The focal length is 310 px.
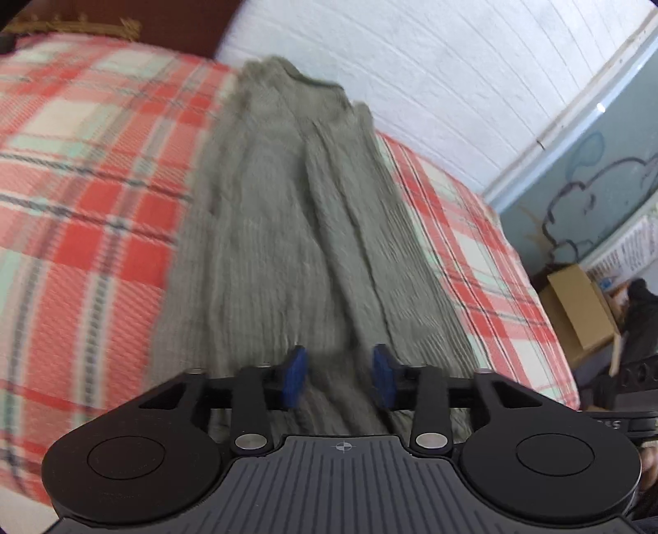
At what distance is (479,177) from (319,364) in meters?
0.812

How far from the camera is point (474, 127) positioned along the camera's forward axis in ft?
2.141

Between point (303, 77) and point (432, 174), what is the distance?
0.324 m

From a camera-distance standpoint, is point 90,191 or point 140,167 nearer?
point 90,191

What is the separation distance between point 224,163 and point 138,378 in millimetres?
181

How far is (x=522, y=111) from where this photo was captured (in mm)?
609

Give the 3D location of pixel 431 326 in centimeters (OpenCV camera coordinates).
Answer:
(7.8, 4.1, 25.6)

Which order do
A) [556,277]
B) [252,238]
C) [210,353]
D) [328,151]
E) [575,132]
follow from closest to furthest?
[210,353], [252,238], [328,151], [575,132], [556,277]

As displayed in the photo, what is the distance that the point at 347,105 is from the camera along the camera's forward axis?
516mm

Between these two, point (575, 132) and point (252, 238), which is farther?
point (575, 132)

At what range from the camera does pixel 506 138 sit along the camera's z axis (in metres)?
0.681

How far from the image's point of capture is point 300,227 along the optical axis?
23.3 cm

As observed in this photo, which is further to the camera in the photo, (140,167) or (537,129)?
(537,129)

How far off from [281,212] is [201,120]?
188 millimetres

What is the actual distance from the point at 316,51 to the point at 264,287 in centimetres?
52.0

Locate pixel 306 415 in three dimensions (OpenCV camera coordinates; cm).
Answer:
(-1.8, 7.2, 15.1)

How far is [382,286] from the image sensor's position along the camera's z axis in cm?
25.8

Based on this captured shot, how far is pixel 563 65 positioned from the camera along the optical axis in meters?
0.486

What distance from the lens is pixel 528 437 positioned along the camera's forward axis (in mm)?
57

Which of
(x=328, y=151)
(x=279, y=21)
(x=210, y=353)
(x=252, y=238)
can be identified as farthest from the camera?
(x=279, y=21)

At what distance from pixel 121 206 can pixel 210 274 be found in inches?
3.88

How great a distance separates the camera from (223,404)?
91mm

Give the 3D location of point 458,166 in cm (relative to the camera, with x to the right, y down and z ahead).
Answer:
(31.6, -30.2, 74.9)
